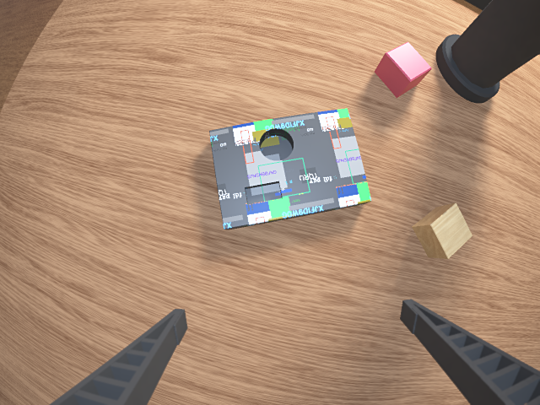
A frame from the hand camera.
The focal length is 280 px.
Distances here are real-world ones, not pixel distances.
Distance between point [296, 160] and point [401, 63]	13.8 cm
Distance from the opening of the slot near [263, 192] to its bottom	0.8 cm
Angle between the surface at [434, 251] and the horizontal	90°
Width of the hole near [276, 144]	2.8 cm
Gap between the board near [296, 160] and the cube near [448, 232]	5.1 cm
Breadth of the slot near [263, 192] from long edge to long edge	1.4 cm
